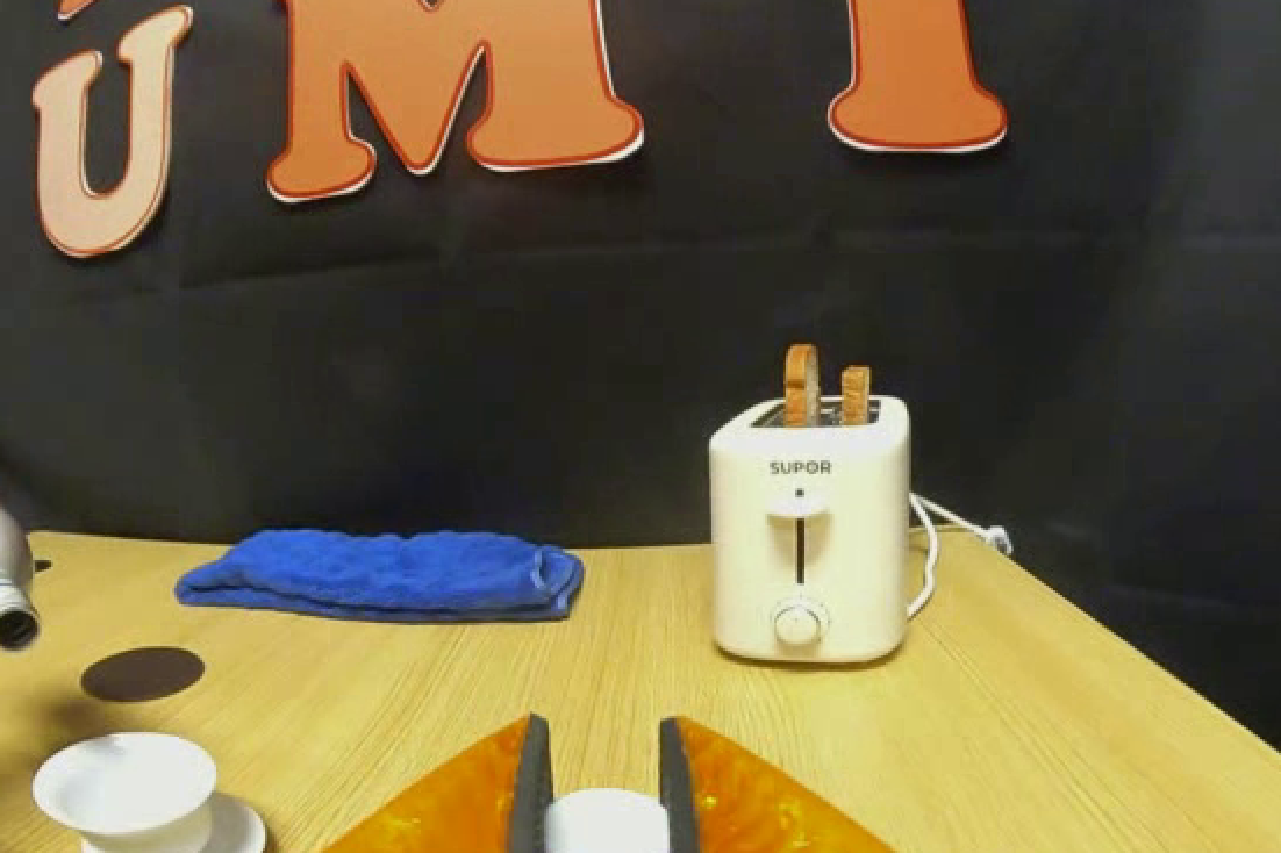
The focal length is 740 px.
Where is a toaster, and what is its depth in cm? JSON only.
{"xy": [814, 528], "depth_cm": 40.4}
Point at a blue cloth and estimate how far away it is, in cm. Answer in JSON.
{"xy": [384, 575], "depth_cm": 61.0}
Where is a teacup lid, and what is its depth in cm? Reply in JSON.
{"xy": [610, 835], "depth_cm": 10.9}
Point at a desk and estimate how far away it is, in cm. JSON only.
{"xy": [1075, 803], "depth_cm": 22.8}
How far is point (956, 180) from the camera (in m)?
0.544
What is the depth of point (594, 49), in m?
0.585
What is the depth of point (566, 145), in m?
0.612
